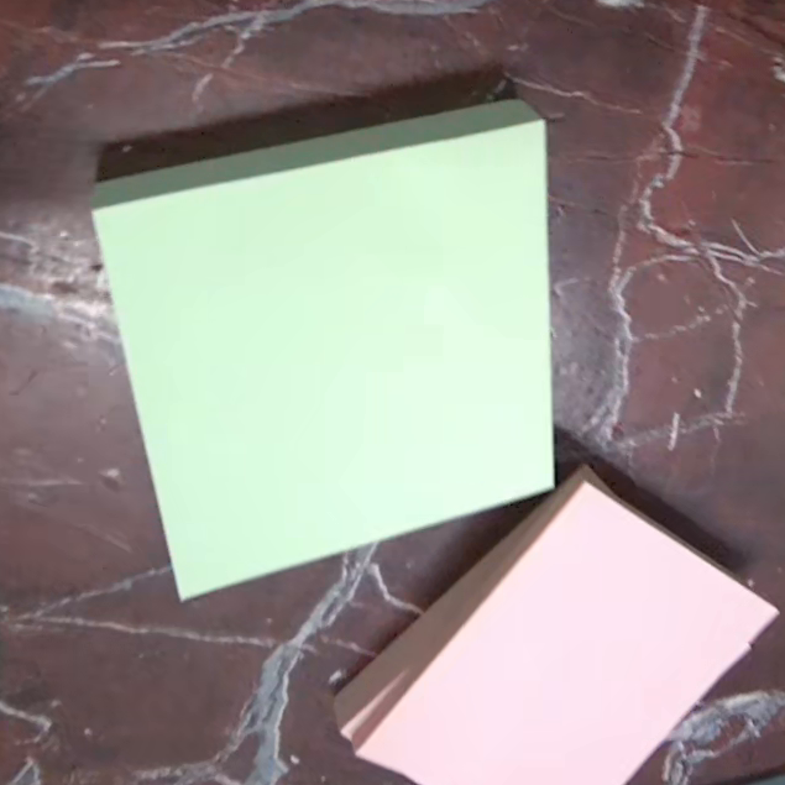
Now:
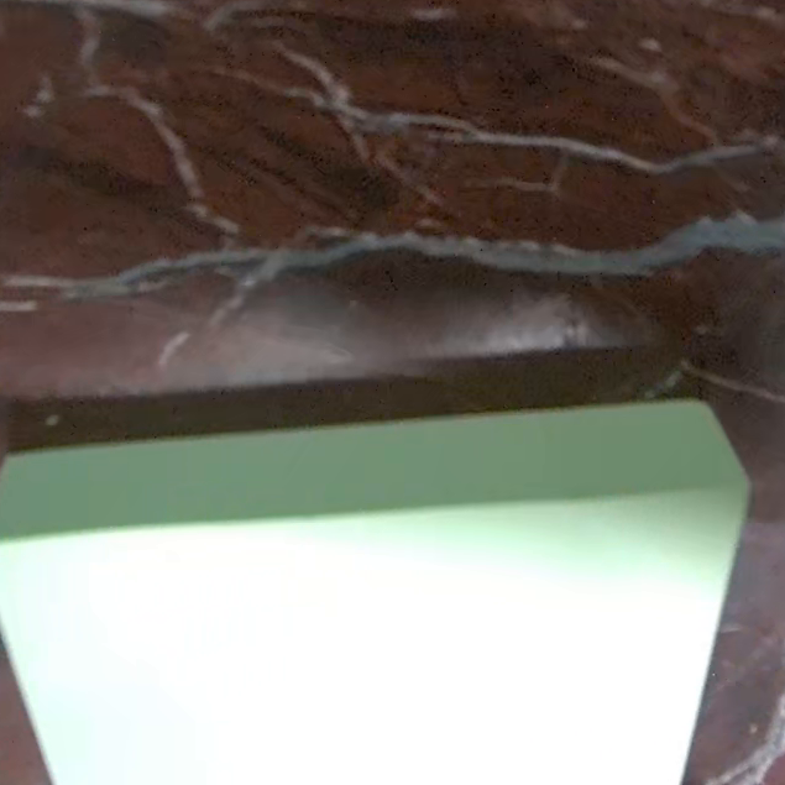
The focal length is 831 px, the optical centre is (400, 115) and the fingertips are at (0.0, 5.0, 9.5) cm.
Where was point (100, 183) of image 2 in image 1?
out of view
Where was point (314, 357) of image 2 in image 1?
[287, 87]
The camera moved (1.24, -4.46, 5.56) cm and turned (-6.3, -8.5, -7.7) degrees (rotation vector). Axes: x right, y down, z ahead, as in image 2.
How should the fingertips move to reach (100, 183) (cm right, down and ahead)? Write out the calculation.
Same point in image 1: out of view, so can't triangulate
Depth by eye ≈ 7.6 cm
Right of the camera = (x - centre x) * depth / focal length = (100 - 400) * 7.6 / 831 = -2.7 cm
Down from the camera = (y - centre y) * depth / focal length = (183 - 115) * 7.6 / 831 = 0.6 cm
From the fingertips = (right, down, depth) - fingertips = (-2.7, 0.6, 7.6) - (0.0, 5.0, 9.5) = (-2.7, -4.4, -1.9) cm
Would the fingertips close on that exact spot? no
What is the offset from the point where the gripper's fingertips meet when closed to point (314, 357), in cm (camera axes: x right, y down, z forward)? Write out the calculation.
Same point in image 1: (287, 87)
Lens distortion: small
With the camera's turn undone = (287, 87) rotated by (6.3, 8.5, 7.7) degrees = (421, -11)
Parallax in y = -11 - 357 = -368 px
Pixels from centre = -11 - 115 = -126 px
Depth = (focal length * move down - pixels from centre * move ahead) / parallax = (831 * (-4.46) - (-126) * 5.56) / (-368) = (-3706.26 - (-700.56)) / (-368) = -3005.7 / (-368) = 8.2 cm
Right of the camera ≈ -0.8 cm
Down from the camera ≈ 2.2 cm
From the fingertips = (right, down, depth) - fingertips = (-0.8, 2.2, 8.2) - (0.0, 5.0, 9.5) = (-0.8, -2.8, -1.3) cm
Would the fingertips close on that exact spot? no
